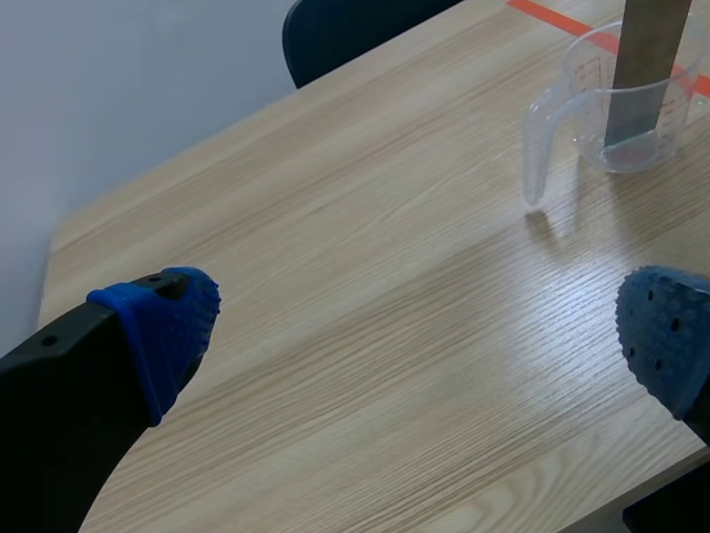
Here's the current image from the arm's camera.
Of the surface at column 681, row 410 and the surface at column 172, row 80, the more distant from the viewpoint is the surface at column 172, row 80.
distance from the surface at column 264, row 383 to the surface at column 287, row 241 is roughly 147 mm
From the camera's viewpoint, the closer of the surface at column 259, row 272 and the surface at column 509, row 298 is the surface at column 509, row 298.
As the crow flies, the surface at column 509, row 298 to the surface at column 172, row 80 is 585 mm.
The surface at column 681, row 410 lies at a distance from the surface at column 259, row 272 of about 406 mm.
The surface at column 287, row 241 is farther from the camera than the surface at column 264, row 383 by 96 mm.
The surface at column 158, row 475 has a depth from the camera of 363 mm.
